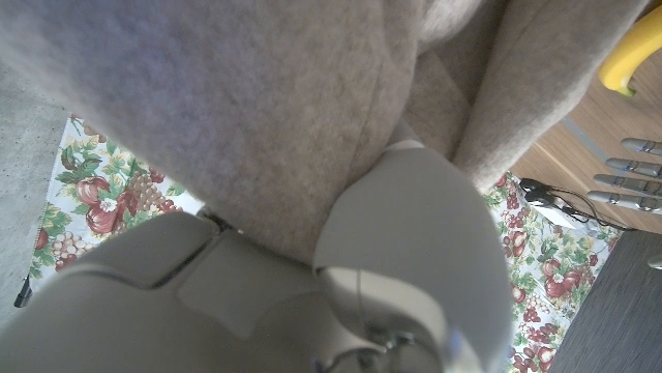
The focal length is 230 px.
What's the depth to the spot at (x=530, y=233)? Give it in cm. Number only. 82.1
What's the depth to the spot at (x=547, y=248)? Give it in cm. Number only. 84.3
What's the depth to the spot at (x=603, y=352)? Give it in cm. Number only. 127.2
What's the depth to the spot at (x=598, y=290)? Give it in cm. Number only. 126.9
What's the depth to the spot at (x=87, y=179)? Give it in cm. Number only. 53.5
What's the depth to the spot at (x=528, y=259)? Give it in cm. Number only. 82.9
